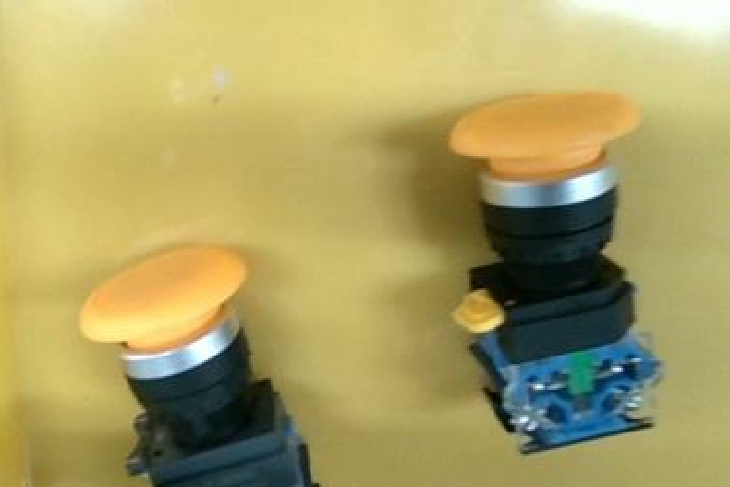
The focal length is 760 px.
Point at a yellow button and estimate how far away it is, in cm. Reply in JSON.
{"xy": [164, 300], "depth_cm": 16.2}
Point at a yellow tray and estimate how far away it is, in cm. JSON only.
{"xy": [121, 37], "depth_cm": 17.2}
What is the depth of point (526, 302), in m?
0.168
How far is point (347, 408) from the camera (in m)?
0.204
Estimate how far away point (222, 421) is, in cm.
17.2
